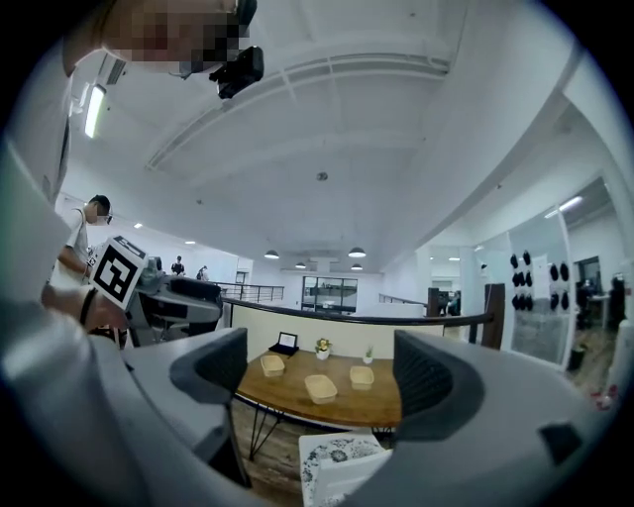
| sensor-to-point at (362, 197) distance (feet) | 11.5 |
| dist the point at (362, 197) to the point at (384, 188) (feet) | 2.0 |
| sensor-to-point at (292, 129) distance (feet) | 6.5 |
| farther one between the point at (326, 289) and the point at (384, 188) | point at (326, 289) |
| the point at (431, 226) or the point at (315, 182) farther away | point at (315, 182) |
| line length the point at (393, 195) to the point at (315, 182) (feet) | 6.3 |
| the point at (393, 195) range from camera (feet) | 10.8 |
